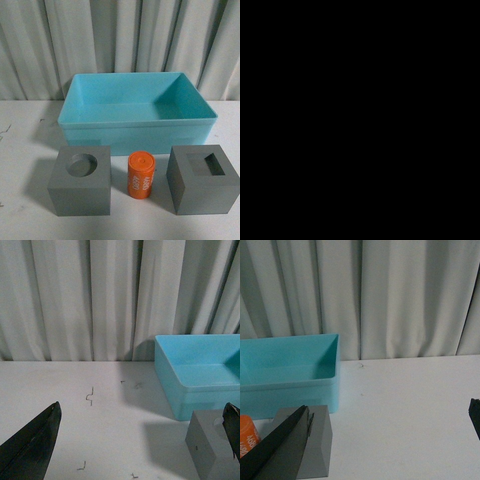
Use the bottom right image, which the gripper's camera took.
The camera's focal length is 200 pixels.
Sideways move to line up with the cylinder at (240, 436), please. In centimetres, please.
Close to 20.7 cm to the left.
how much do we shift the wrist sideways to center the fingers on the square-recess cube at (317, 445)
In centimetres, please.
7.8 cm to the left or so.
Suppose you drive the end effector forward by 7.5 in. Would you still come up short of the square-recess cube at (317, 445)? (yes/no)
no
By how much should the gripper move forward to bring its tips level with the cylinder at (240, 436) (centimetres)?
13.5 cm from the fingertips.
